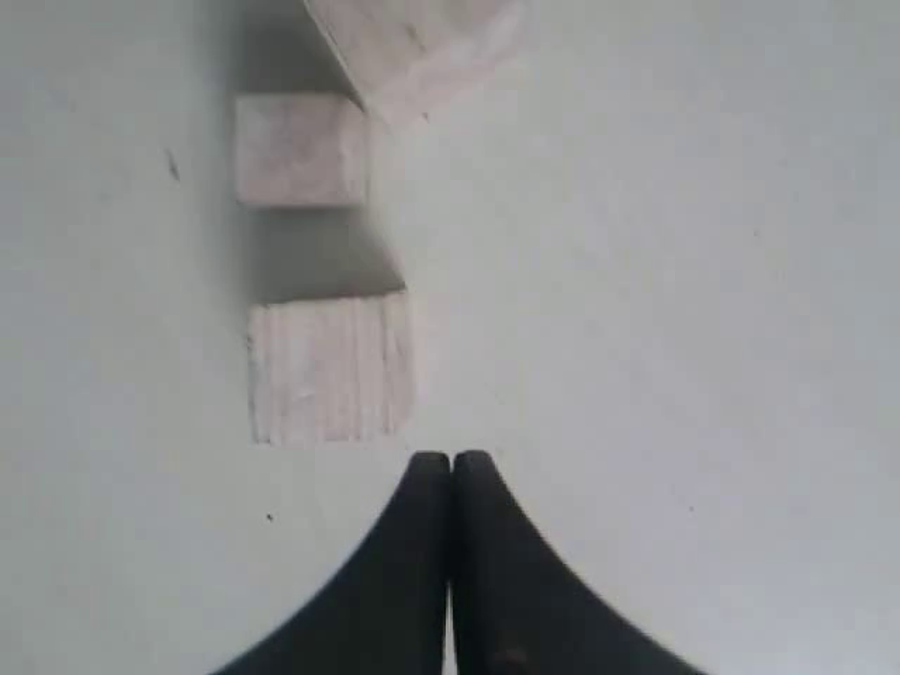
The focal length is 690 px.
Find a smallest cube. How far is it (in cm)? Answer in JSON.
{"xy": [298, 149], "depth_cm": 24.1}
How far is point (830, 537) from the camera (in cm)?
27.3
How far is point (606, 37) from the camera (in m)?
0.266
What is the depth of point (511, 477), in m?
0.284
